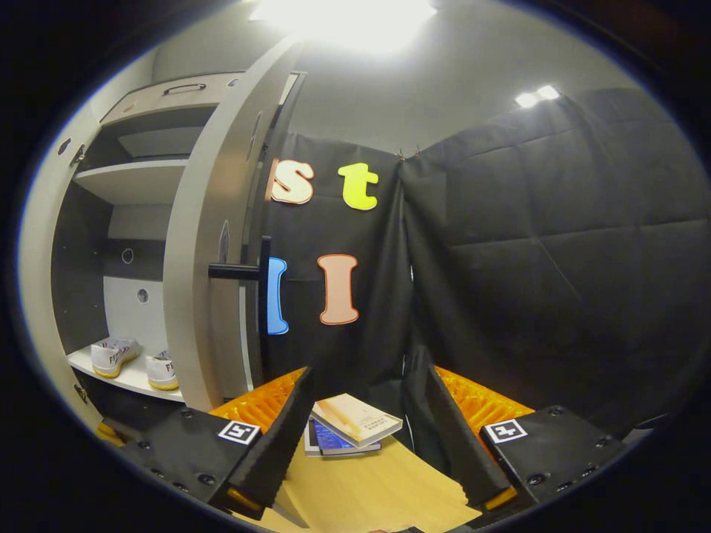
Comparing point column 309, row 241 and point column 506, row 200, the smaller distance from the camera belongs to point column 506, row 200.
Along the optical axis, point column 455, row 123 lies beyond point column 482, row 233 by two hundred eighty-three millimetres.
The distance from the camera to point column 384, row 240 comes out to one thousand thirty-two millimetres.
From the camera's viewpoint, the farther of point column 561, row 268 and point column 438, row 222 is point column 438, row 222.
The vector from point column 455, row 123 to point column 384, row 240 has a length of eight hundred thirty-four millimetres.
